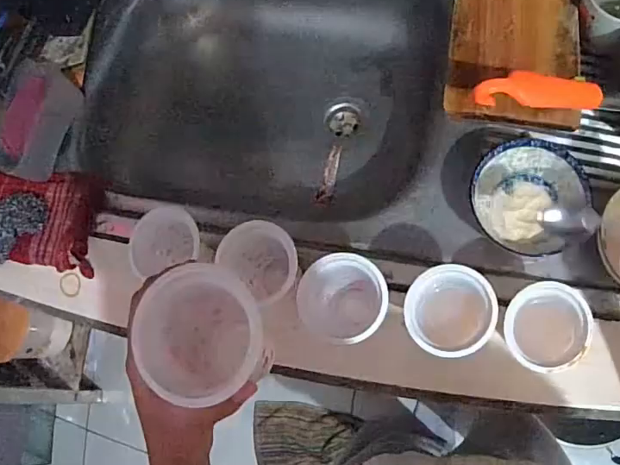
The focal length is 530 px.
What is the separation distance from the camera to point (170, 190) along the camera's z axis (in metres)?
0.73

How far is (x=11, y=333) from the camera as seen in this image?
1270mm

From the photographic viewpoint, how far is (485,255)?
50.5cm

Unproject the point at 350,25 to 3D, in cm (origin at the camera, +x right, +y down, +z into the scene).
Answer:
(4.6, -28.9, 70.7)

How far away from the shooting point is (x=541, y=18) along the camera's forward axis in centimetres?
48.2

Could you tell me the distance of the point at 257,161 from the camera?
714 millimetres

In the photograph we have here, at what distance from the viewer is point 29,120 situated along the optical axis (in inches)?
22.82

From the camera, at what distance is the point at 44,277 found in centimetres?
58.0

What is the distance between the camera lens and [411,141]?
2.230 ft

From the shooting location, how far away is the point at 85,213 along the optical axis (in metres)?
0.59
